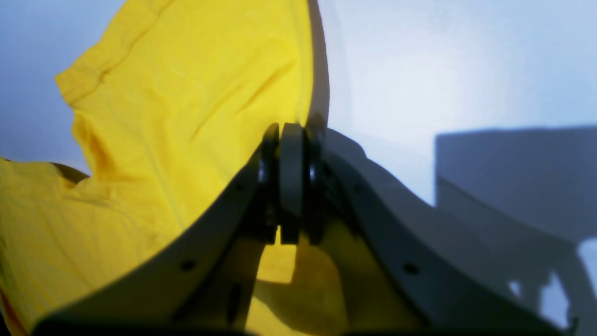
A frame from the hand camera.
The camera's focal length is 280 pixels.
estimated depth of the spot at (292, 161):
8.9 cm
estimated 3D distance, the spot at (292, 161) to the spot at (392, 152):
5.2 cm
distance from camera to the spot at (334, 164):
9.2 cm
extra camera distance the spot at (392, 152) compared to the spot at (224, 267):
5.8 cm
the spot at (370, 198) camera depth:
7.9 cm
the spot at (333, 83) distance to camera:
12.4 cm
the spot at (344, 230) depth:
7.7 cm
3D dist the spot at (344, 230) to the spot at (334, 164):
2.4 cm
